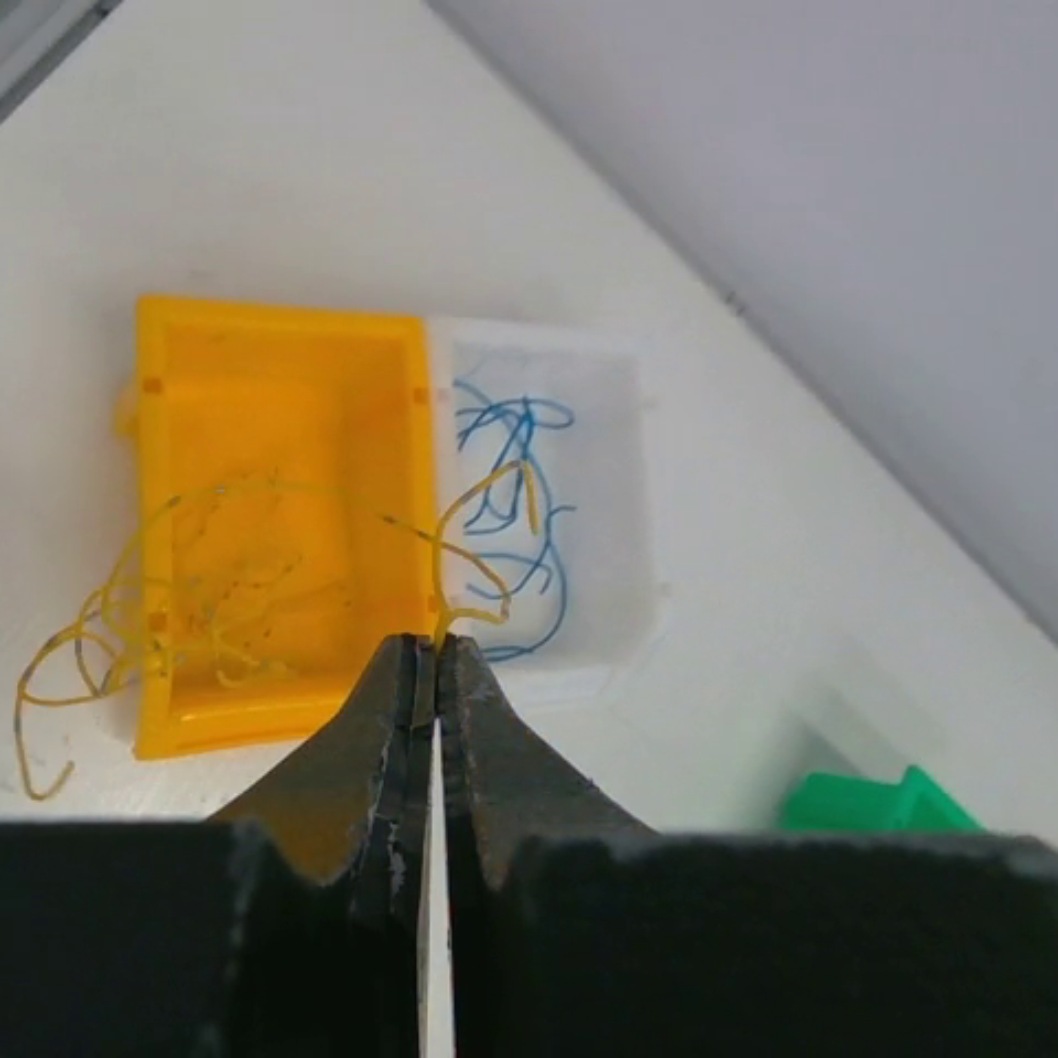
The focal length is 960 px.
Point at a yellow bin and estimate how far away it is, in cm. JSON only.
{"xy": [276, 397], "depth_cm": 45.1}
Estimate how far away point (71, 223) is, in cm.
42.5
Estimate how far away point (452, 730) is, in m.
0.10
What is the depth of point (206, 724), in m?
0.39
